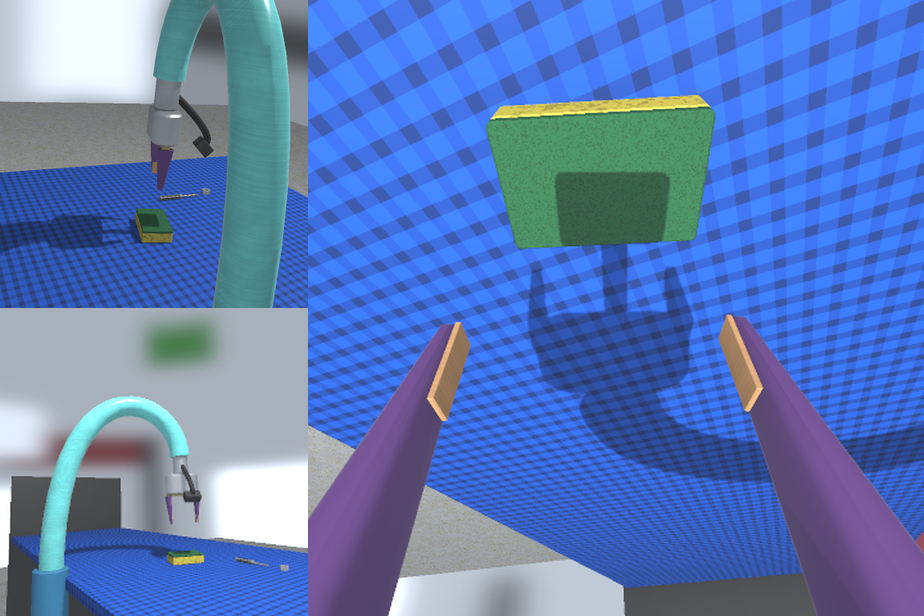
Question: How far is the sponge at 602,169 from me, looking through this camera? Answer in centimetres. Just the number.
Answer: 15

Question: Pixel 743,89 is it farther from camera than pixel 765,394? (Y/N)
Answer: Y

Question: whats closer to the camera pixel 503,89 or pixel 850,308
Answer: pixel 503,89

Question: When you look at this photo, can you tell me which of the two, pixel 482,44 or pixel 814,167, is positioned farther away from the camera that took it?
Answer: pixel 814,167

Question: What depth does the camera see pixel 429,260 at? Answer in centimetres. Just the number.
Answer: 21

